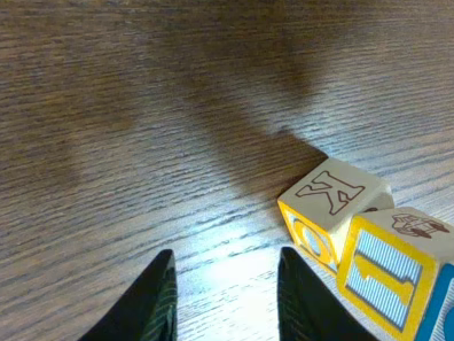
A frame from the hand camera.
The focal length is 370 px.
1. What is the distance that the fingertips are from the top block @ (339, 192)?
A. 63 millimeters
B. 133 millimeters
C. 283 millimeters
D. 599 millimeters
A. 63 millimeters
